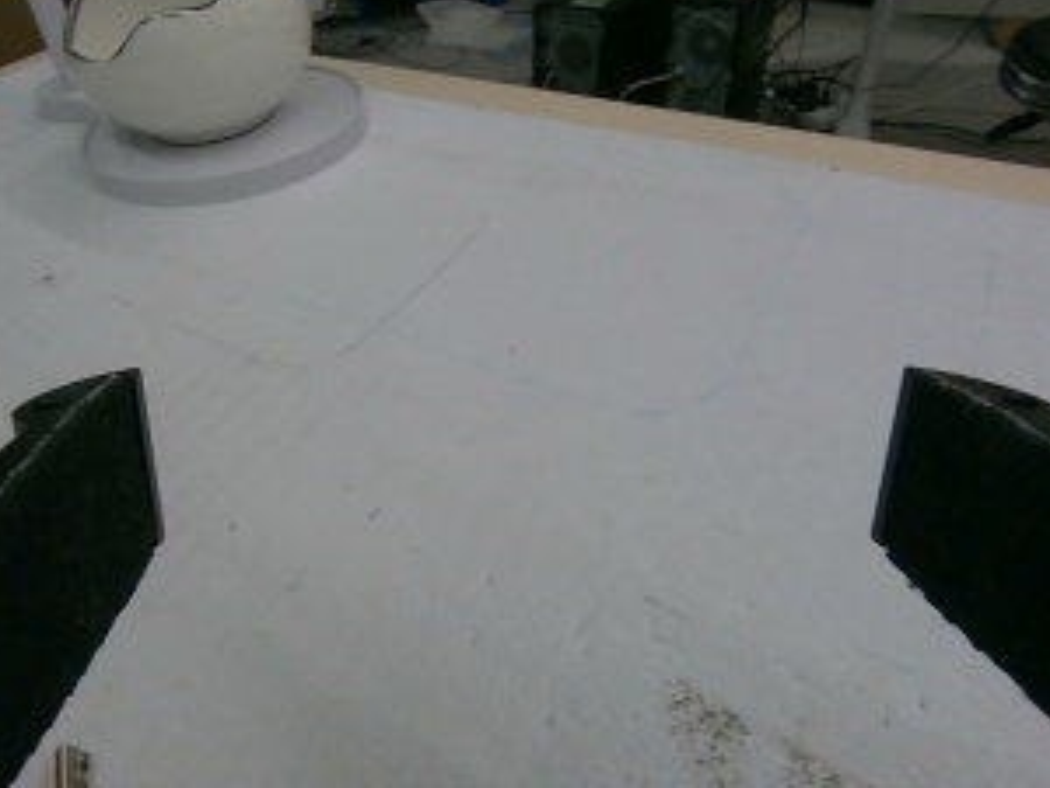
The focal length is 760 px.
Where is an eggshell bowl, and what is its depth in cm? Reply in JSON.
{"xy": [190, 26], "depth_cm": 36.2}
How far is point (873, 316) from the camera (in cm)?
27.9
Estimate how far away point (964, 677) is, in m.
0.182
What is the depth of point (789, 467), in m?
0.233
